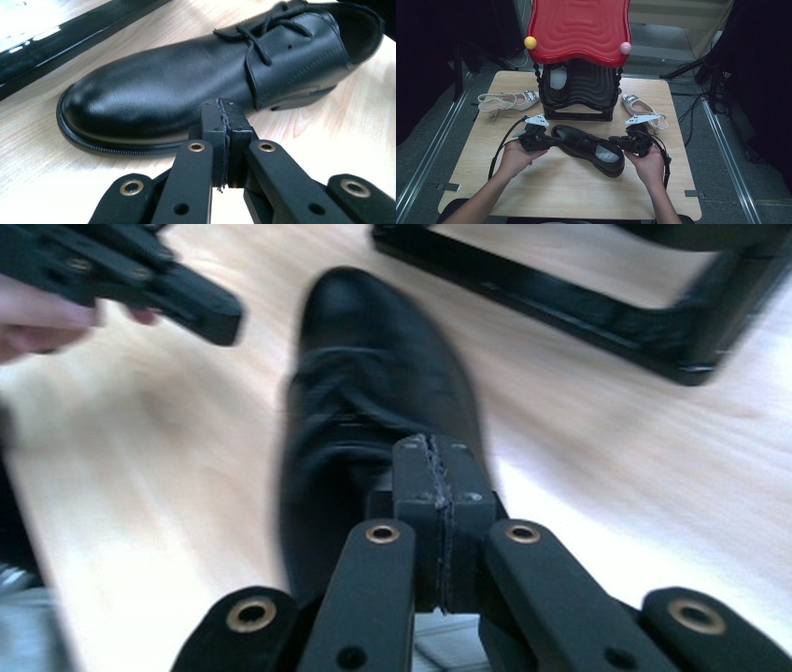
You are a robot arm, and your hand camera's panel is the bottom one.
### Estimate the extra distance from the camera to pixel (566, 243) compared with pixel (715, 549).
[A] 48.7 cm
[B] 10.6 cm
[C] 22.8 cm
[D] 5.0 cm
[B]

### Depth reading at the blurred shoe @ (374, 392)?
[A] 9.2 cm
[B] 16.3 cm
[B]

### Has pixel (146, 652) got more than 11 cm of space between it and the camera?
[A] No
[B] Yes
[B]

### Is pixel (722, 358) nearer to the camera than pixel (191, 356), or the other way round?
[A] pixel (191, 356)
[B] pixel (722, 358)
[B]

### Let me know the depth of pixel (220, 392).
[A] 6.7 cm
[B] 14.5 cm
[C] 31.2 cm
[D] 67.2 cm
[C]

